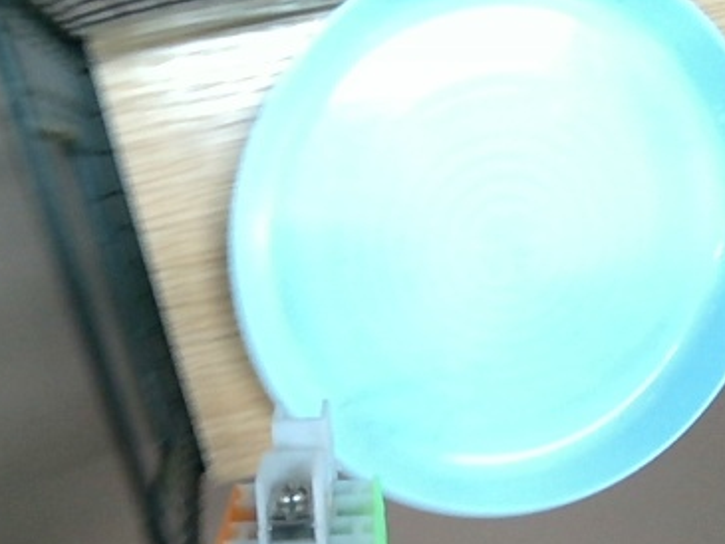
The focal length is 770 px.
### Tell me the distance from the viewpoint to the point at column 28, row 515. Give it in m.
0.411

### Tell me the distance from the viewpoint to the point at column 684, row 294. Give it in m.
0.283

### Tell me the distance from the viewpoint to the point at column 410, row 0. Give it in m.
0.240

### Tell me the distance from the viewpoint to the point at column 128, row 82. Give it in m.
0.241

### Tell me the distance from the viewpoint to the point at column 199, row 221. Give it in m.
0.251

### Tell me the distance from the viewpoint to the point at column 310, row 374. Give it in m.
0.256

